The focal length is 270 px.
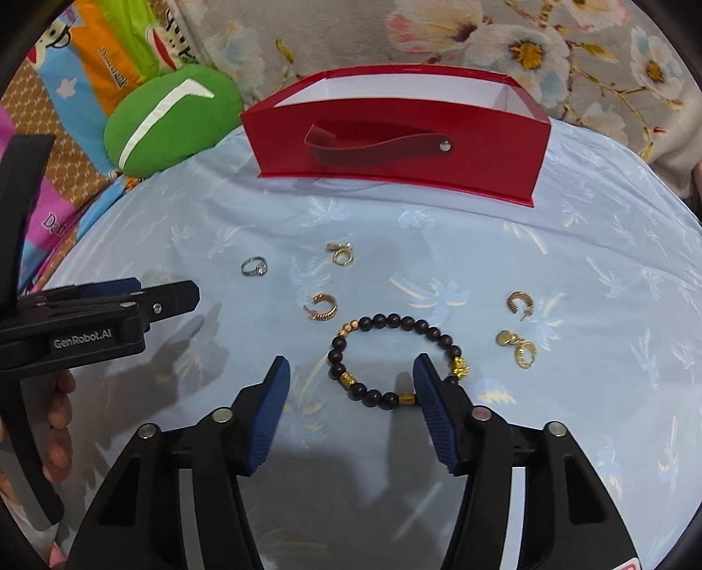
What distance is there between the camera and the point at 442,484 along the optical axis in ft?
0.319

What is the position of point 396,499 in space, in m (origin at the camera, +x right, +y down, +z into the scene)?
(0.020, 0.092, 0.096)

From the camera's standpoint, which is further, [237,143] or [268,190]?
[237,143]

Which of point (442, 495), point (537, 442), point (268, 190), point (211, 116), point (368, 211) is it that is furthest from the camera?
point (211, 116)

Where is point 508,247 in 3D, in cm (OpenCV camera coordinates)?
(12.2, -3.8, 18.6)

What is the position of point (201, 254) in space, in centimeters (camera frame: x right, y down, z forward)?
(-14.0, -3.7, 22.3)

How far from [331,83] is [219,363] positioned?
48.3 cm

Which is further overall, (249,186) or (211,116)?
(211,116)

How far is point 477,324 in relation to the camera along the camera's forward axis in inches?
5.87

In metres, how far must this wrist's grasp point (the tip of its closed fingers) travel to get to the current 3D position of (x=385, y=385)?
0.019

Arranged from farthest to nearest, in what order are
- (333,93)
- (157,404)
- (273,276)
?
(333,93) > (273,276) > (157,404)

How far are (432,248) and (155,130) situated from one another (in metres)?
0.631

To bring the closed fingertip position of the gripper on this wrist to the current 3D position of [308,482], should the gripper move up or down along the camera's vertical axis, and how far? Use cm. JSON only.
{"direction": "down", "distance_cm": 5.2}

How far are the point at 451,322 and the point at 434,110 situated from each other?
0.177m

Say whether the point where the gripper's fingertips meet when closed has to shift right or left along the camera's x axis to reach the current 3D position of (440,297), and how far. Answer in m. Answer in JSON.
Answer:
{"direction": "right", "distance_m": 0.054}

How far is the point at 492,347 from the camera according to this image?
138 millimetres

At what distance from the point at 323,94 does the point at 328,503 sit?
0.541 meters

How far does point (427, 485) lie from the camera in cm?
9.8

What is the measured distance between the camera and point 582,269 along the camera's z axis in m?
0.165

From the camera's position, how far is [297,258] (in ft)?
0.657

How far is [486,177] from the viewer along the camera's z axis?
0.222 meters

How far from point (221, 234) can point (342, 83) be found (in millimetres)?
363

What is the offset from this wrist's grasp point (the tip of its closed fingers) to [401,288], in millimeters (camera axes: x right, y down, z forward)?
(30, -41, 43)

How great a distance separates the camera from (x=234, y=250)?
0.218 m

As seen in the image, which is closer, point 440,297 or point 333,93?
point 440,297

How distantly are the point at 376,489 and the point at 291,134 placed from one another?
0.313m

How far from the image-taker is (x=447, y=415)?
76 mm
